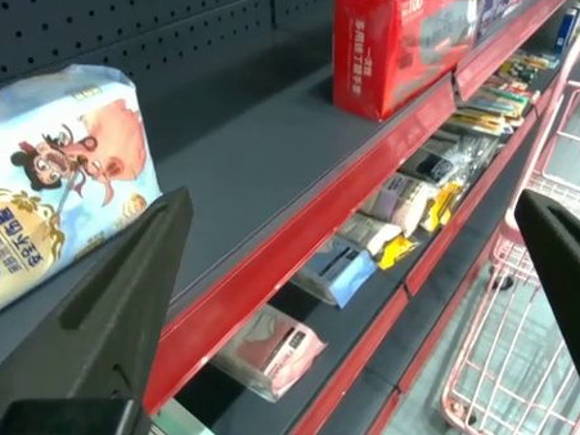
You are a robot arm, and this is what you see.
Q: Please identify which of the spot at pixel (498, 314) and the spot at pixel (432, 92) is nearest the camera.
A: The spot at pixel (432, 92)
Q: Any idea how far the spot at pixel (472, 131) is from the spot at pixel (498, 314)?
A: About 60.6cm
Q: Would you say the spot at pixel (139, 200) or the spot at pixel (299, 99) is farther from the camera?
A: The spot at pixel (299, 99)
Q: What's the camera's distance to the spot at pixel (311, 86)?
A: About 51.5cm
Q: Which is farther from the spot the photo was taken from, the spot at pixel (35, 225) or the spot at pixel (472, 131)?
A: The spot at pixel (472, 131)
